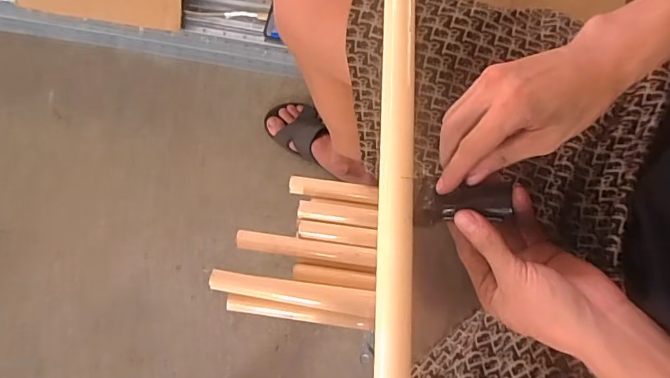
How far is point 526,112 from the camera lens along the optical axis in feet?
1.076

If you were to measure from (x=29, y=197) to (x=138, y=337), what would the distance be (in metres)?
0.333

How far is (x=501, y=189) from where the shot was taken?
384mm

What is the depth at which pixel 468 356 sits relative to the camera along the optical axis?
448mm

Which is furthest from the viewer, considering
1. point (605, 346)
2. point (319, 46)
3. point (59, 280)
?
point (59, 280)

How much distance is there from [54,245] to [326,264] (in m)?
0.527

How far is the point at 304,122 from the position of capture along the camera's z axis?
900 mm

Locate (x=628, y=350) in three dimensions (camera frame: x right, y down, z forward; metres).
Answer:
(0.189, 0.104, 0.314)

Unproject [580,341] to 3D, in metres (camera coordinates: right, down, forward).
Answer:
(0.162, 0.101, 0.321)

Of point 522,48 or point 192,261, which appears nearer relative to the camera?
point 522,48

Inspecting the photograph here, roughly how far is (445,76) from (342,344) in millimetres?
566

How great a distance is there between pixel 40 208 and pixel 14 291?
15.2cm

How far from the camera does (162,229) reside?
891 millimetres

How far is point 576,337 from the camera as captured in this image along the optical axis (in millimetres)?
322

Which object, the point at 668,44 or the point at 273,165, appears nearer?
the point at 668,44

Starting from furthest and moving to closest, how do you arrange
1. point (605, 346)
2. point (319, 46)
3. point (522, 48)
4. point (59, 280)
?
point (59, 280)
point (319, 46)
point (522, 48)
point (605, 346)

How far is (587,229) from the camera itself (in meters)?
0.408

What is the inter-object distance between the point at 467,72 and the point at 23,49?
94.9 centimetres

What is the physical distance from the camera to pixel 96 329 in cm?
87.2

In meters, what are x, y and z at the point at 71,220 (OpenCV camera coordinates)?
(-0.483, 0.058, 0.891)

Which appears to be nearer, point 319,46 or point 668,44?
point 668,44

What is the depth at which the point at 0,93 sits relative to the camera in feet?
3.150

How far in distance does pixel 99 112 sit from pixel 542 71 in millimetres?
860
